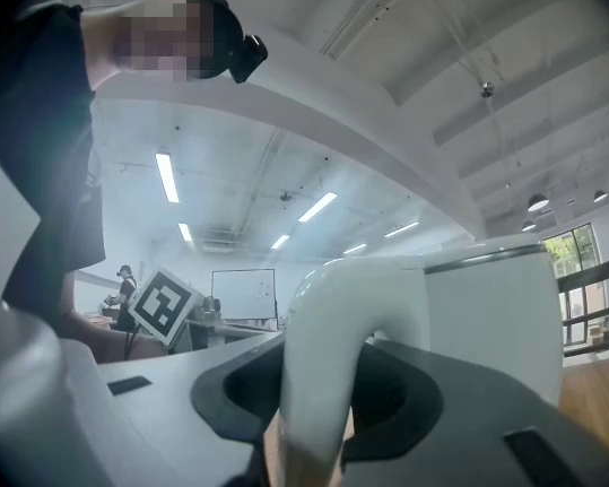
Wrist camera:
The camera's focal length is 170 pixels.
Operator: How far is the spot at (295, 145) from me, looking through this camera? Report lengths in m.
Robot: 2.737 m
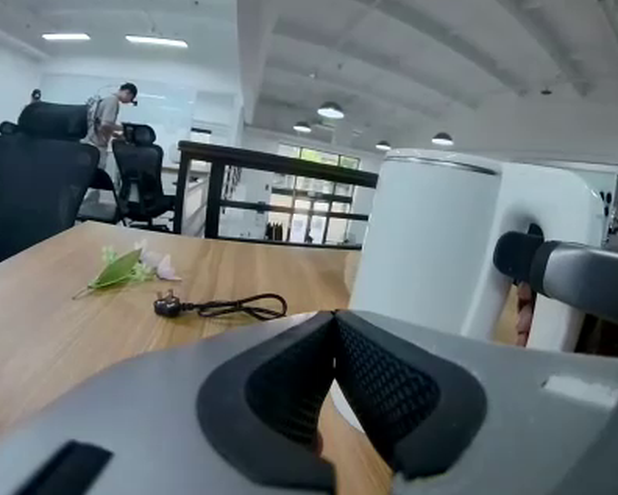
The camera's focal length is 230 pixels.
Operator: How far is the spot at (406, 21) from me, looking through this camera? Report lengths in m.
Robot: 2.311 m
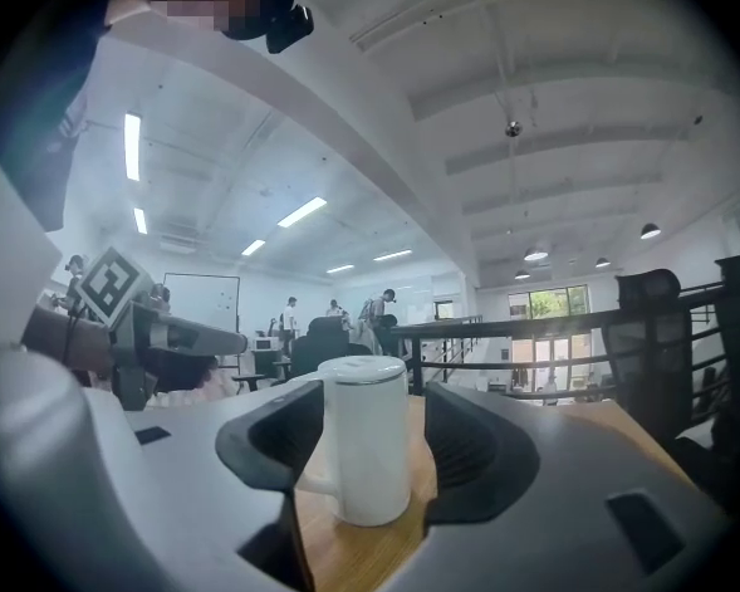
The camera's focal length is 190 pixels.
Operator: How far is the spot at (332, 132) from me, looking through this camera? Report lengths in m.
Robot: 0.895 m
